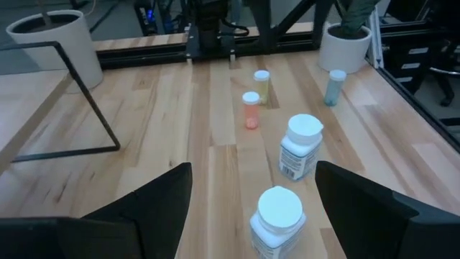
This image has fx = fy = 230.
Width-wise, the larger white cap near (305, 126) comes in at 4 centimetres.
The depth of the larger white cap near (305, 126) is 28 centimetres.
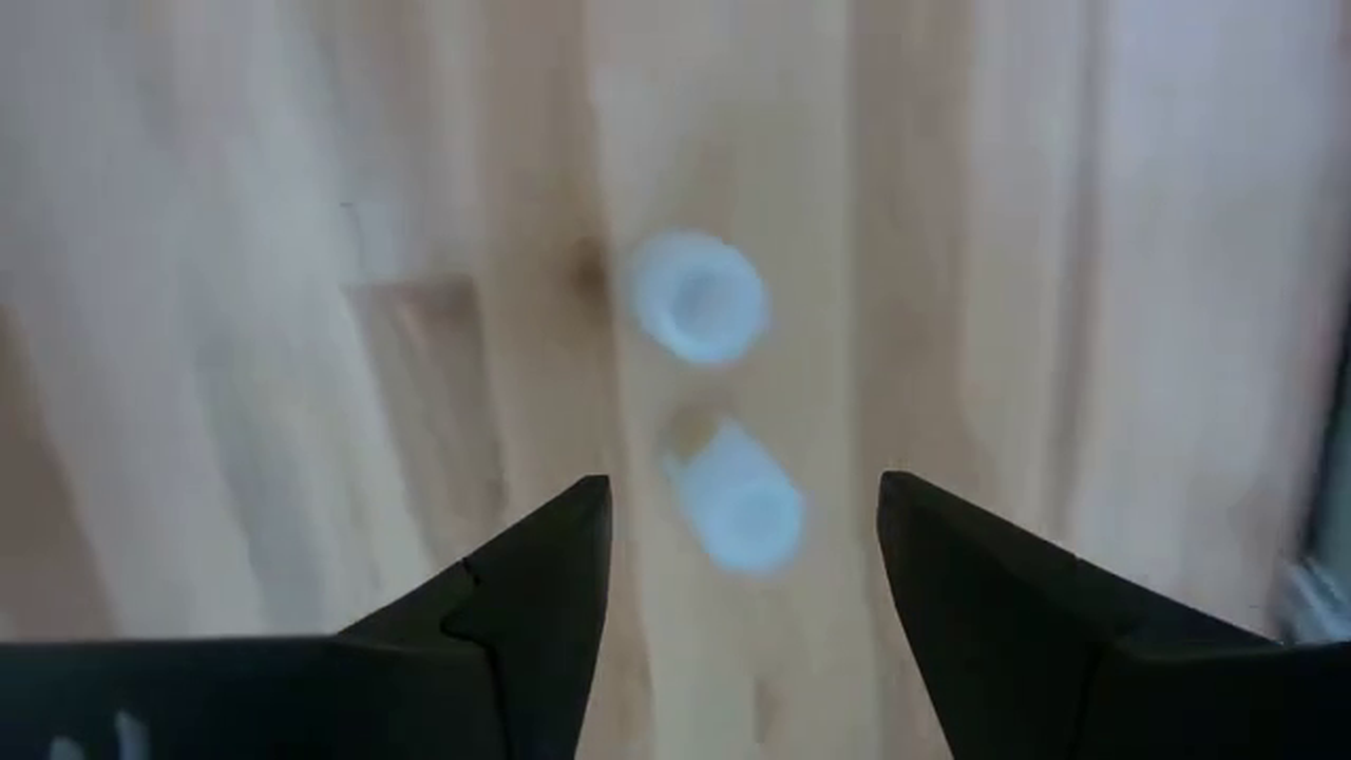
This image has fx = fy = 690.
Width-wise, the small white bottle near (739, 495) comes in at 3 centimetres.
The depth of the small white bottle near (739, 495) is 20 centimetres.
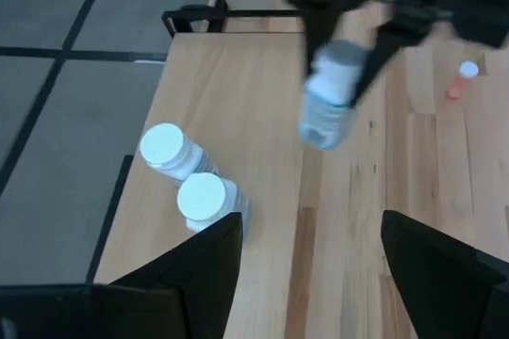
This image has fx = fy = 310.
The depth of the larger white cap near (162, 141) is 25 centimetres.
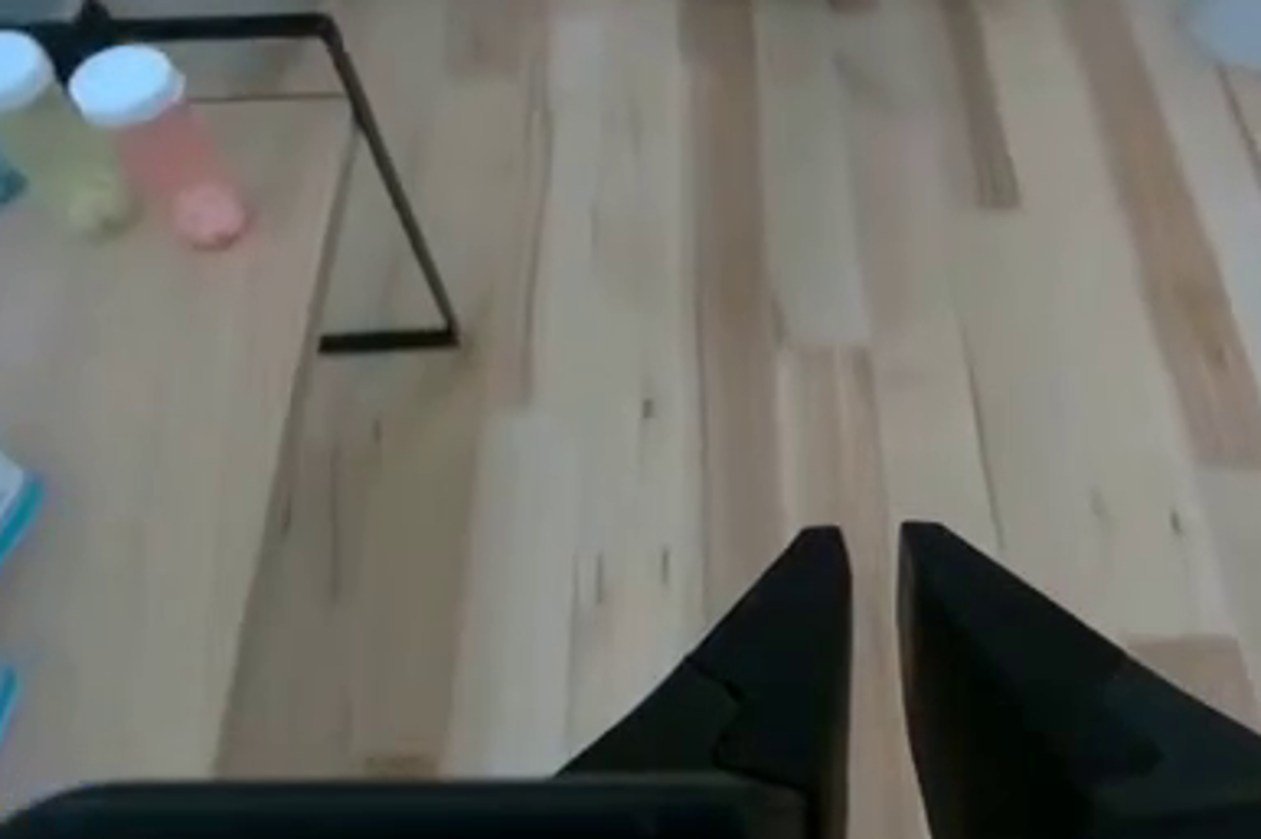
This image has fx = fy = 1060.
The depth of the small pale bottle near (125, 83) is 29 centimetres.
